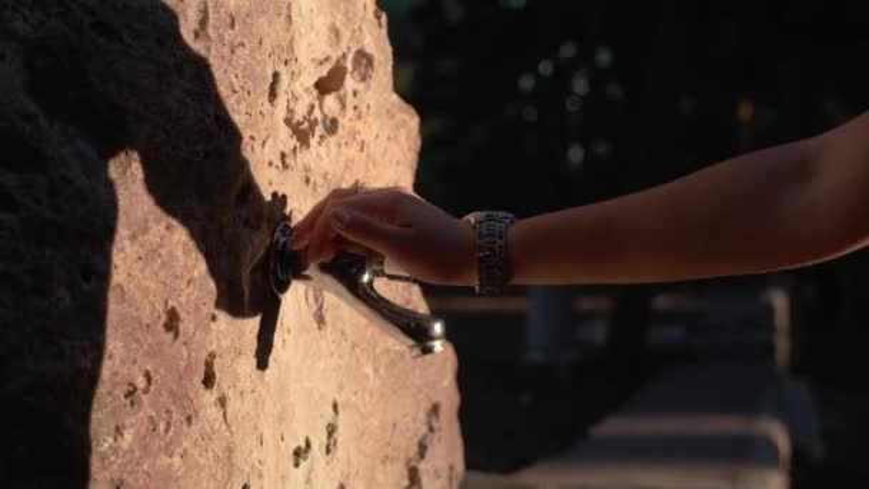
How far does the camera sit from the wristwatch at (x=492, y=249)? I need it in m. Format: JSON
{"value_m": 1.35}

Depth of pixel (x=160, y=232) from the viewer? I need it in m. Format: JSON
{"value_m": 1.35}

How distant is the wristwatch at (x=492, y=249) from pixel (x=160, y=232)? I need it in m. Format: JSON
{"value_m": 0.23}

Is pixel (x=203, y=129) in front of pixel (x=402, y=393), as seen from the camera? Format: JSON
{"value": true}

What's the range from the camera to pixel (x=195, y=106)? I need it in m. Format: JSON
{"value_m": 1.40}

